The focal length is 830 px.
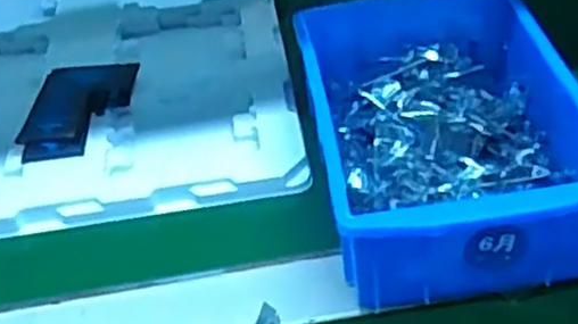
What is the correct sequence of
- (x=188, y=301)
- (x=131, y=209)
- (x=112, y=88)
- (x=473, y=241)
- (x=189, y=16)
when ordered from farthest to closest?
(x=189, y=16)
(x=112, y=88)
(x=131, y=209)
(x=188, y=301)
(x=473, y=241)

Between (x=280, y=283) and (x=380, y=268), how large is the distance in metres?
0.06

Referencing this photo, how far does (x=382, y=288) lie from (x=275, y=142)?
13.6cm

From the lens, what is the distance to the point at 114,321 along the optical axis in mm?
407

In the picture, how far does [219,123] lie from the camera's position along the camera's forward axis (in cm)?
51.3

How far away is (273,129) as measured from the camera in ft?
1.61

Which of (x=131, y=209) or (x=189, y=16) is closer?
(x=131, y=209)

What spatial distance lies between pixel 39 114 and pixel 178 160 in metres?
0.10

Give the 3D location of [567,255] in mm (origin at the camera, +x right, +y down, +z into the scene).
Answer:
(127, 42, 375)

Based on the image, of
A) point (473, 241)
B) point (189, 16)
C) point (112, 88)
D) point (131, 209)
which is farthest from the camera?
point (189, 16)

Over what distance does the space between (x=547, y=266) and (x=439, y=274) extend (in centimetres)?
5.0

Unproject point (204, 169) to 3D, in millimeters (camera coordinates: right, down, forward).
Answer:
(-49, 5, 478)

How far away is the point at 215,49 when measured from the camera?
0.57 m

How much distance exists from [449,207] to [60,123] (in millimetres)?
261

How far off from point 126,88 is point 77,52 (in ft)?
0.26

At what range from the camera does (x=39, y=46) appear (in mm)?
609

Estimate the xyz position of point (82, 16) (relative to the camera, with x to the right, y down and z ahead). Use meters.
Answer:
(-0.157, -0.111, 0.629)

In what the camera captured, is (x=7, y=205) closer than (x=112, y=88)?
Yes

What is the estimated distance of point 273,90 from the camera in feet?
1.72

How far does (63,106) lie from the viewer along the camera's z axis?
1.698 ft

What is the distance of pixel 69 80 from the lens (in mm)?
540

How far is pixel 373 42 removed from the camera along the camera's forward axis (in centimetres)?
50.0

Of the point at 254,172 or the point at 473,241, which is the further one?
the point at 254,172
